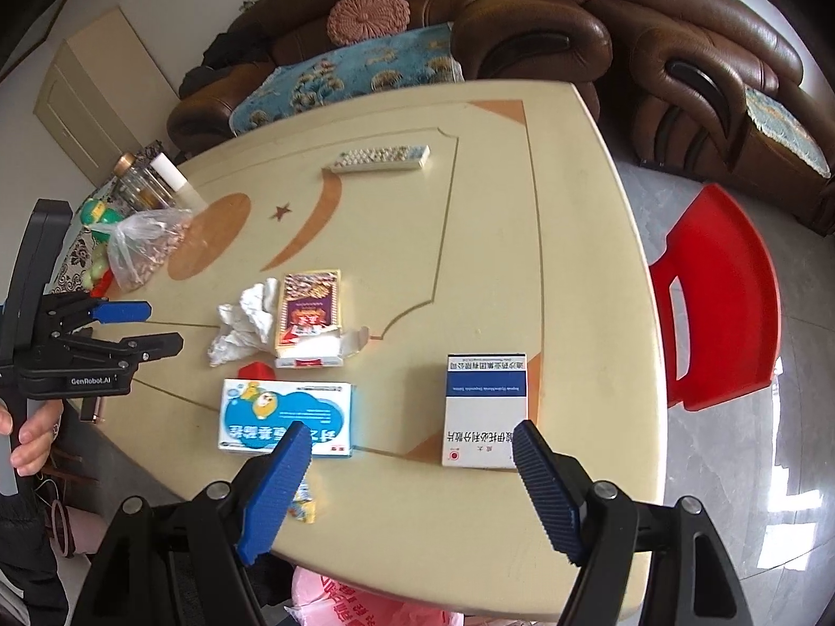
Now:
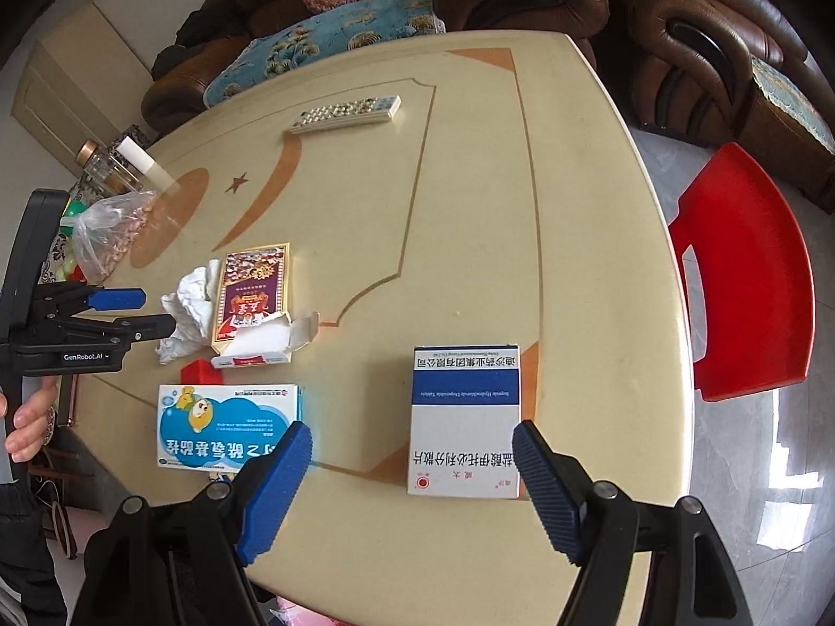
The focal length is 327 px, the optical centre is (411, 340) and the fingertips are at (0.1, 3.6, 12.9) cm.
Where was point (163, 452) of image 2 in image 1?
[225, 436]
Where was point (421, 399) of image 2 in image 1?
[453, 392]
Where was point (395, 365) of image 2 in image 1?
[430, 369]
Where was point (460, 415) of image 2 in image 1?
[483, 404]
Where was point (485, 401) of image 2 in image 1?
[501, 393]
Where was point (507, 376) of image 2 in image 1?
[517, 376]
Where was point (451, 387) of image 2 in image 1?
[475, 384]
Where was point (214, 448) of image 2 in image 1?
[276, 433]
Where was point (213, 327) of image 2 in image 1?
[274, 335]
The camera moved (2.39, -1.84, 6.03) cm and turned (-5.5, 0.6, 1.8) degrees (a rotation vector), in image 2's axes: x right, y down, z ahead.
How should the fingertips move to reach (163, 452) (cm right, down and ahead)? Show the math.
In image 1: (225, 436)
Lens distortion: too large to triangulate
Depth ≈ 17.2 cm
Right of the camera ≈ -17.6 cm
Down from the camera ≈ 7.9 cm
Offset = (right, down, depth) - fingertips = (-17.6, 7.9, 17.2) - (0.1, 3.6, 12.9) = (-17.7, 4.3, 4.3) cm
Between the fingers? no
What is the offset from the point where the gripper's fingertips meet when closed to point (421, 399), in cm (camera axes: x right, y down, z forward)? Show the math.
In image 1: (453, 392)
Lens distortion: small
With the camera's turn undone = (453, 392) rotated by (5.5, -0.6, -1.8) degrees = (450, 359)
Parallax in y = 359 - 399 = -40 px
Pixels from centre = 359 - 340 = 19 px
Depth = (focal length × move down - pixels from centre × move ahead) / parallax = (327 × (-1.84) - 19 × 6.03) / (-40) = (-601.68 - 114.57) / (-40) = -716.25 / (-40) = 17.9 cm
Right of the camera = (x - centre x) × depth / focal length = (421 - 411) × 17.9 / 327 = 0.5 cm
Down from the camera = (y - centre y) × depth / focal length = (399 - 340) × 17.9 / 327 = 3.2 cm
Offset = (right, down, depth) - fingertips = (0.5, 3.2, 17.9) - (0.1, 3.6, 12.9) = (0.4, -0.4, 5.0) cm
Between the fingers? no
